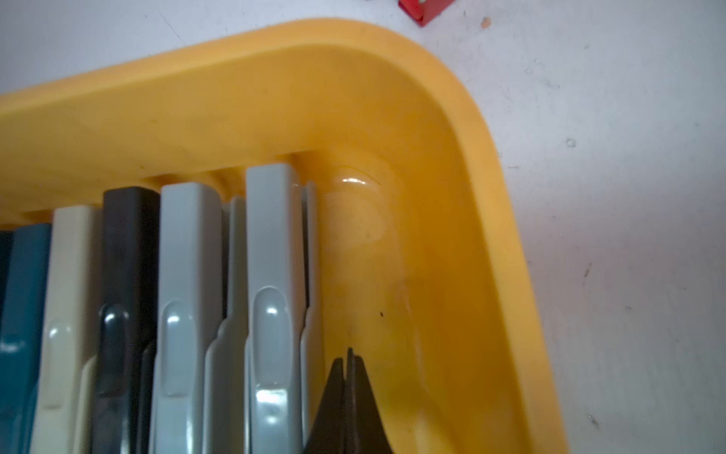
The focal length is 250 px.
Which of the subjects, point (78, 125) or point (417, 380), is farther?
point (417, 380)

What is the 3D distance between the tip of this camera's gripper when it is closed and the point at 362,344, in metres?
0.034

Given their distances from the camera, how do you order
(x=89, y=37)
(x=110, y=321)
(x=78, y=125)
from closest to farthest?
(x=78, y=125) → (x=110, y=321) → (x=89, y=37)

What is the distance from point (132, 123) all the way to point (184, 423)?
0.109 m

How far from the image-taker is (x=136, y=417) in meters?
0.108

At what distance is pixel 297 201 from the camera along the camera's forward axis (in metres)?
0.113

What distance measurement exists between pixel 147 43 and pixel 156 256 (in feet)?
0.512

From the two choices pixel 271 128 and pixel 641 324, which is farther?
pixel 641 324

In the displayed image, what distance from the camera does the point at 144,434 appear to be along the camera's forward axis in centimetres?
10.7

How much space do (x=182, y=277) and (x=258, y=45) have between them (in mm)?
93

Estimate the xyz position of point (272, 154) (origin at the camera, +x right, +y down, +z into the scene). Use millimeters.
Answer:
(-35, -29, 110)

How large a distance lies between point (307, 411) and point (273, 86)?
0.112m

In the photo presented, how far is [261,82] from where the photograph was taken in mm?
79

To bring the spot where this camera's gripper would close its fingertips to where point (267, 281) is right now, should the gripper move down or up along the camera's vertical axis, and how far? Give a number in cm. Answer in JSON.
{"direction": "up", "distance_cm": 3.0}

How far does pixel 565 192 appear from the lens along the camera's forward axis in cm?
13.0

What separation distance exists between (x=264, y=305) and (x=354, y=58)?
89mm

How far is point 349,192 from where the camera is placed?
0.136 metres

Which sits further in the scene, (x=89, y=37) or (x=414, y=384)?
(x=89, y=37)

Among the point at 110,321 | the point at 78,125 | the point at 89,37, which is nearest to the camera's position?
the point at 78,125

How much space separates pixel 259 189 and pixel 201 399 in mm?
83

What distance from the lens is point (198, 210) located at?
11.6cm

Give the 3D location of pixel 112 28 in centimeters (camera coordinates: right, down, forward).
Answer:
(-17.6, -13.5, 18.6)

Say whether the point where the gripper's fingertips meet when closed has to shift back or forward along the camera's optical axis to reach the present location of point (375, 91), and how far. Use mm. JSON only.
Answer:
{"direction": "back", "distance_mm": 19}

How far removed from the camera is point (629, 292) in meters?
0.120

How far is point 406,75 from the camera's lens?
0.221 feet

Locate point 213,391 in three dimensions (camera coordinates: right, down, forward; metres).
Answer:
(-0.057, 0.063, 0.104)

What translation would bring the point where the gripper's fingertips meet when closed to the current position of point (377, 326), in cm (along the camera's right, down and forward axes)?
(0.7, -0.4, 3.4)
